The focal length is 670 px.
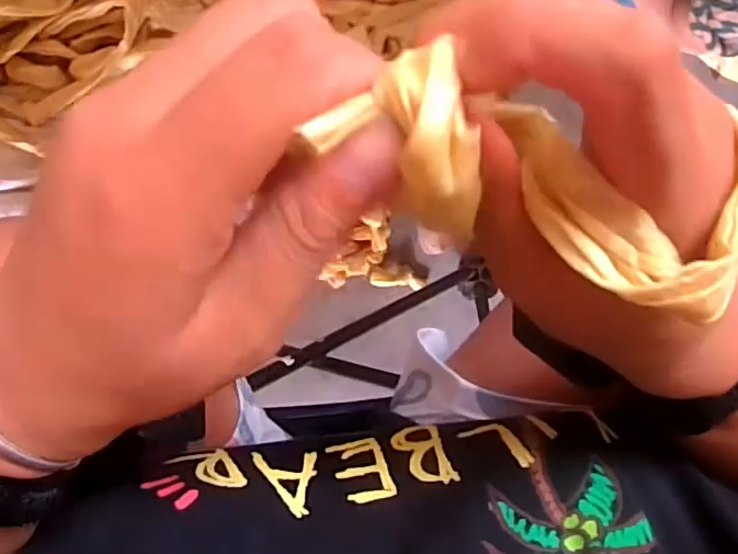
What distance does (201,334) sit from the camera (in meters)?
0.143

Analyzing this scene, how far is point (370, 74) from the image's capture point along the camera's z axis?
12.6 cm

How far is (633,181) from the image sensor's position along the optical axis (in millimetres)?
126

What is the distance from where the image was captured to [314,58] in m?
0.118

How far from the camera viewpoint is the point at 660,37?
102 millimetres
